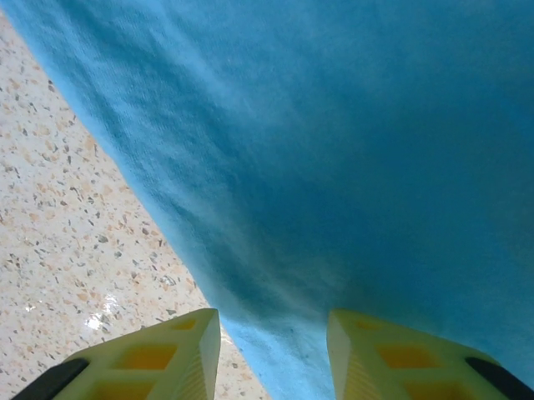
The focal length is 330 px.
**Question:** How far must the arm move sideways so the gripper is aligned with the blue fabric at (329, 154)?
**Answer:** Right by 0.015 meters.

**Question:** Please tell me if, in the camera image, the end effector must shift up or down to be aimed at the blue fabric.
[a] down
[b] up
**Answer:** [b] up

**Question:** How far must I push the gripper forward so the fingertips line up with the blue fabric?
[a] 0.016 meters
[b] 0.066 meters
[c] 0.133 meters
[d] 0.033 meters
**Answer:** [a] 0.016 meters

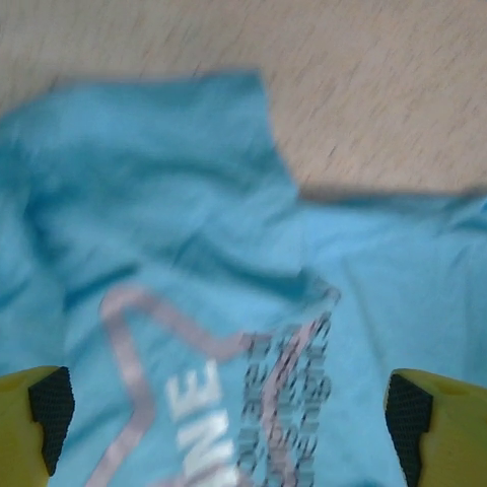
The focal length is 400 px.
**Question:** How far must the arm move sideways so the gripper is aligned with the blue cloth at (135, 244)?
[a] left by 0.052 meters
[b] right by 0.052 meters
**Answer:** [a] left by 0.052 meters

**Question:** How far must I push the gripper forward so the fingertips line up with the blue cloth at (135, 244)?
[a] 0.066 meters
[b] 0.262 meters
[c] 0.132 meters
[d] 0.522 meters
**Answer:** [c] 0.132 meters

